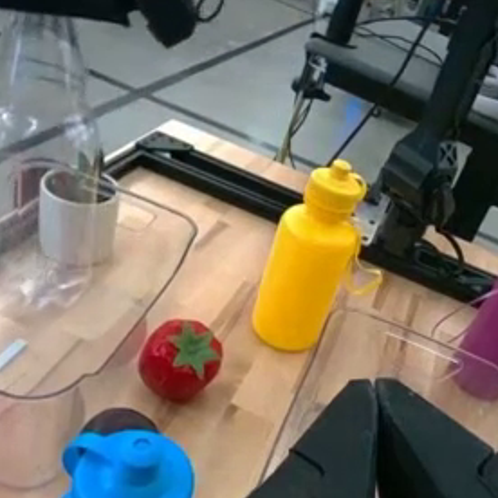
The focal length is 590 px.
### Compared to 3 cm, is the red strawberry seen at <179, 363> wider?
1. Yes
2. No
1

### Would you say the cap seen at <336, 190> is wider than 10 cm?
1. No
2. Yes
1

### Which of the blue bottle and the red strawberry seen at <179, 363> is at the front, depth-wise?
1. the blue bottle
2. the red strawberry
1

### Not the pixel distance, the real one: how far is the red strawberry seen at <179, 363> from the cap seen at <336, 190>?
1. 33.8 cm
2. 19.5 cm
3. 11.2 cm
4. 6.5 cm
2

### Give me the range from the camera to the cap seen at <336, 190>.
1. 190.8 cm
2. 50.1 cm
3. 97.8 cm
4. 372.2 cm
2

